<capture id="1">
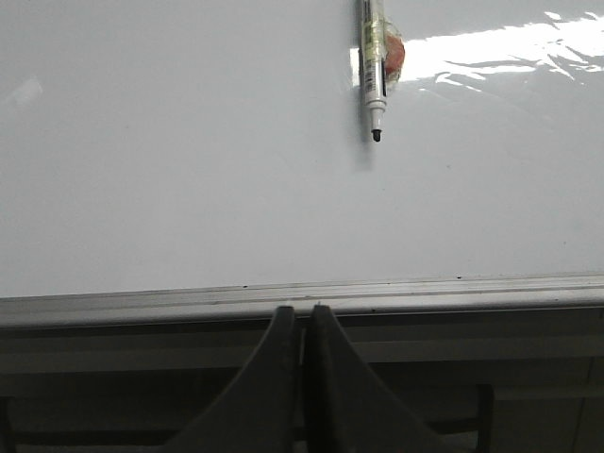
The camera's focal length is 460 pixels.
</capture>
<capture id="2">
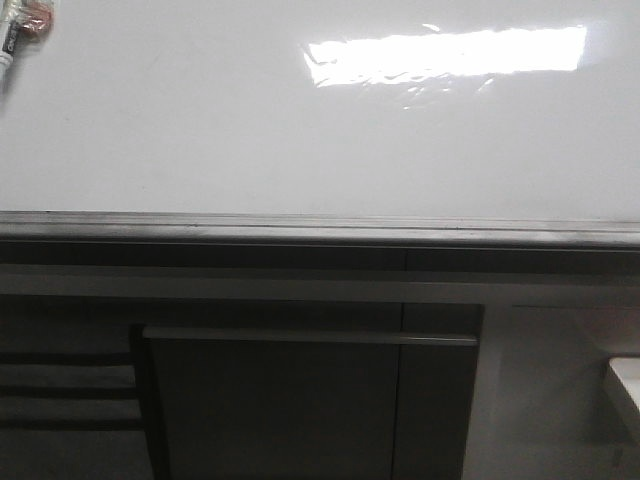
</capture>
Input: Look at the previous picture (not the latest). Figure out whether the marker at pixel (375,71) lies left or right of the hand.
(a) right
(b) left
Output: (a)
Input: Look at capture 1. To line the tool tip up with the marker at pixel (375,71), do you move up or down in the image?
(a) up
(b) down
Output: (a)
